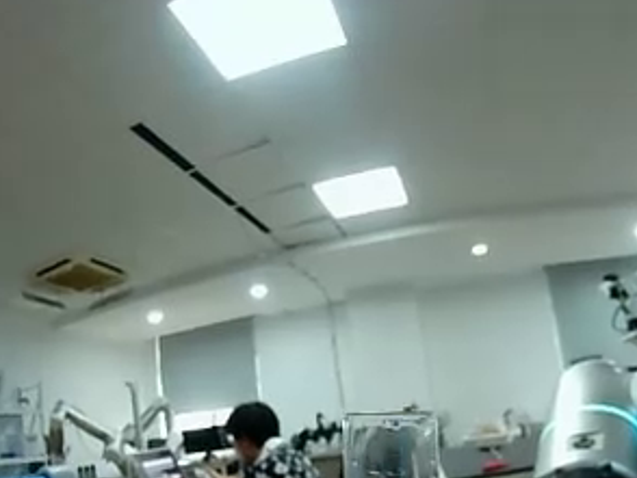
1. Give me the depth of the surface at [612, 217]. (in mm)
3705 millimeters.
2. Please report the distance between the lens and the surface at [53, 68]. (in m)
1.794 meters.
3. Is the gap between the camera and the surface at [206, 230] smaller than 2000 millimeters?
No.
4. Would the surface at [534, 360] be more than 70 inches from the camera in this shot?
Yes.
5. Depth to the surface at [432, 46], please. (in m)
2.049 meters.
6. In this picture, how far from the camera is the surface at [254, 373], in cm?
554.9 centimeters.
